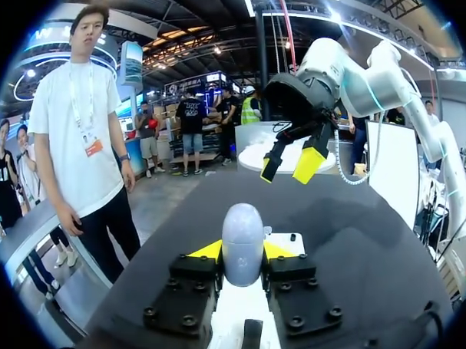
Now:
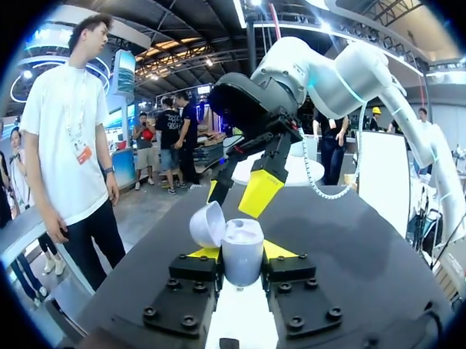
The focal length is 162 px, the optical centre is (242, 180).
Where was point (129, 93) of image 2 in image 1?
[137, 83]
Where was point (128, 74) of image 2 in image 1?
[135, 64]
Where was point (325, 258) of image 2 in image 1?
[340, 245]
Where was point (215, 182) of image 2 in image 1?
moved
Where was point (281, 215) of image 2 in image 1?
[297, 203]
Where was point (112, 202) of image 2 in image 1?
[127, 189]
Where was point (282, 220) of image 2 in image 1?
[298, 207]
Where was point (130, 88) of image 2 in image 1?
[138, 78]
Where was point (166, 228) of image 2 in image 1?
[184, 216]
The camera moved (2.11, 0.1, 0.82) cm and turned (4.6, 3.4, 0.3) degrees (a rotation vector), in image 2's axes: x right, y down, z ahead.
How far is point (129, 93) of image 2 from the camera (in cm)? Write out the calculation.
Match in image 1: (137, 83)
Lens distortion: too large to triangulate
Estimated depth ≈ 225.7 cm
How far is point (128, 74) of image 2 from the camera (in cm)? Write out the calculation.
Match in image 1: (135, 64)
Lens distortion: too large to triangulate
Estimated depth ≈ 207.6 cm
